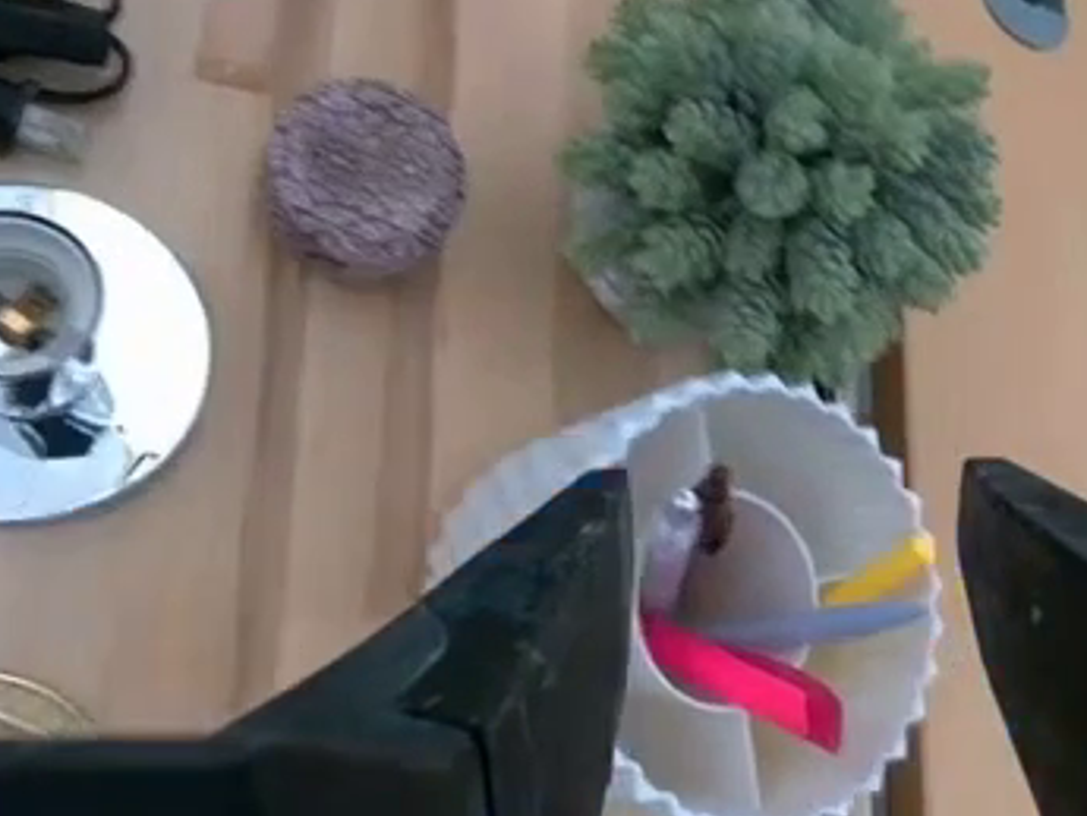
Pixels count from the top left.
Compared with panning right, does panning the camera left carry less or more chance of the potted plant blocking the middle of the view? Less.
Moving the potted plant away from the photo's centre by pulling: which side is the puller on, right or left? Right.
